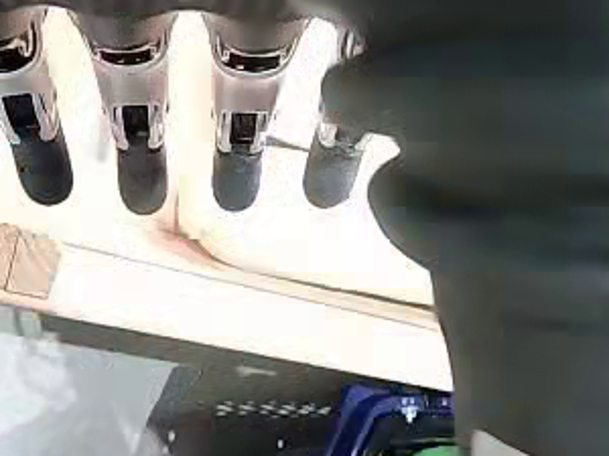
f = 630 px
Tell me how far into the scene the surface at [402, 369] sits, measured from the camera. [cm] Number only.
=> 35.2
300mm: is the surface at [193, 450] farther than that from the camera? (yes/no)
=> Yes.
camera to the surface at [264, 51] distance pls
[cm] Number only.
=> 14.1
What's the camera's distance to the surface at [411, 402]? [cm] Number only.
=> 41.9
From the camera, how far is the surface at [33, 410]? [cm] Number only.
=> 62.9
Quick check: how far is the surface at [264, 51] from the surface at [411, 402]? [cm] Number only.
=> 32.6
